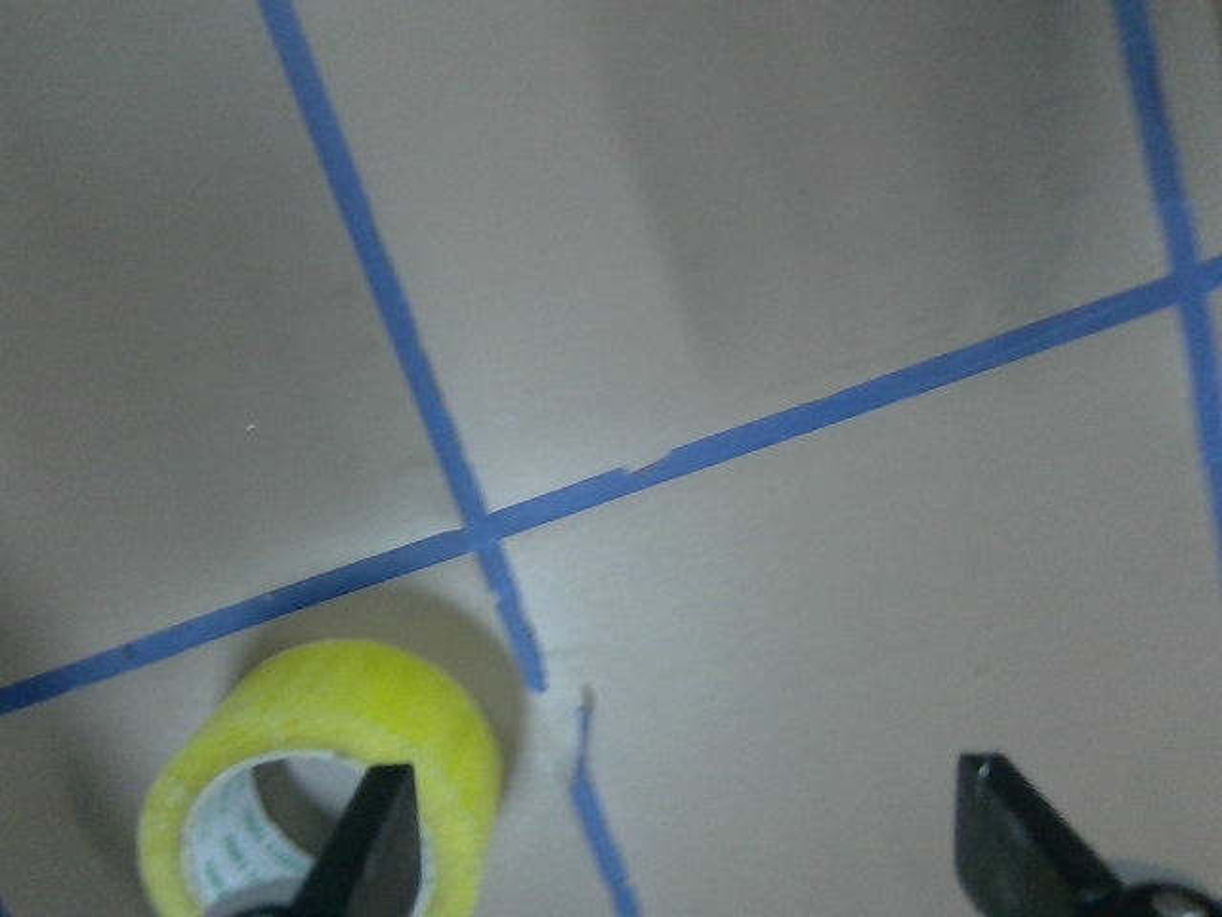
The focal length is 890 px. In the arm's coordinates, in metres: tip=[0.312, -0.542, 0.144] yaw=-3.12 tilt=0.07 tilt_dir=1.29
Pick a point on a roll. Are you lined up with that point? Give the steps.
Roll: pixel (354, 705)
Spot straight below the gripper: (661, 559)
Error right in the picture ≈ -0.095 m
Error up in the picture ≈ -0.031 m
Picture right, in the arm's axes = (cos(yaw), sin(yaw)) = (cos(-3.12), sin(-3.12)) = (-1.000, -0.022)
Picture up, in the arm's axes = (-sin(yaw), cos(yaw)) = (0.022, -1.000)
Move = error right × picture right + error up × picture up = -0.095 × (-1.000, -0.022) + (-0.031) × (0.022, -1.000) = (0.094, 0.033) m
New position = tip + move = (0.312, -0.542) + (0.094, 0.033) = (0.406, -0.509) m
Length of the move = √(0.094² + 0.033²) = 0.100 m
Lined up (within 0.02 m)? 0.100 ≥ 0.02, so no
